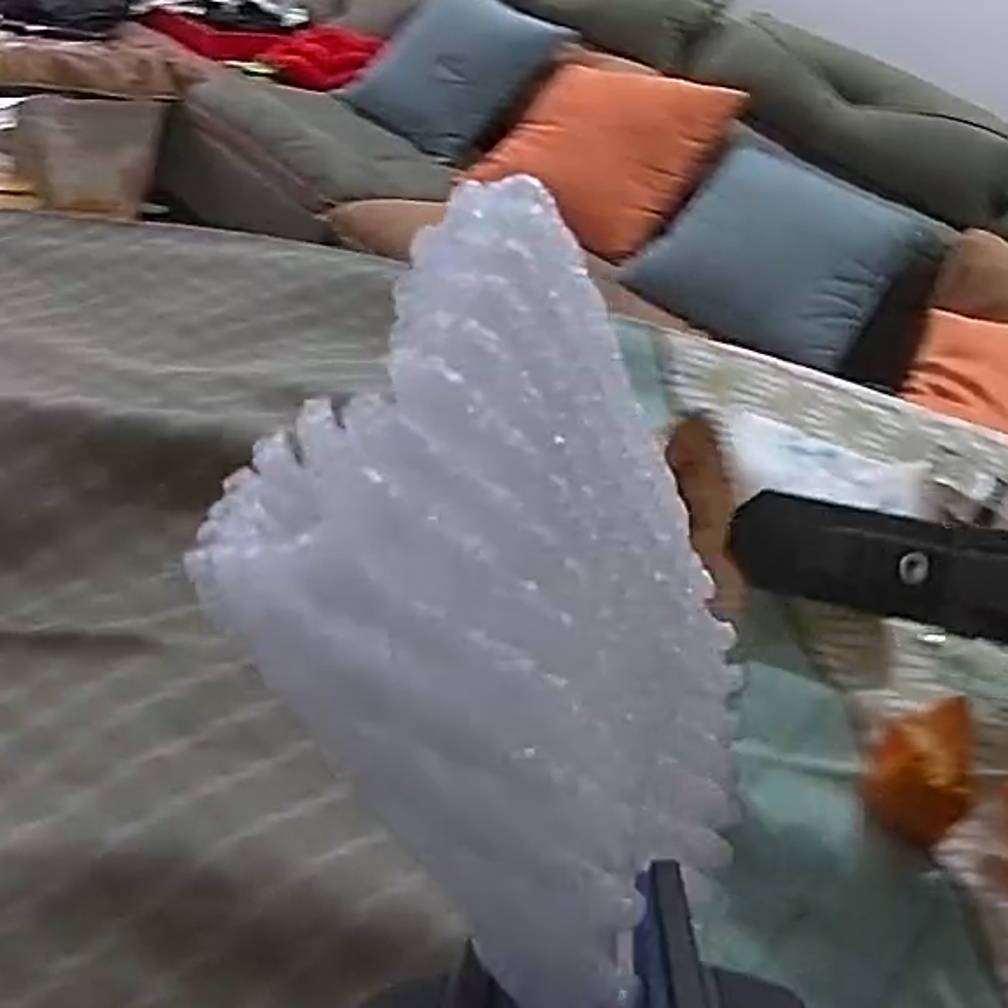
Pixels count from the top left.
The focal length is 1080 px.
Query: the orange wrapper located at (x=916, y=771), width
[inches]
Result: ~1.1 inches.
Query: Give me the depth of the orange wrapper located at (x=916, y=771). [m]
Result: ~0.242 meters.
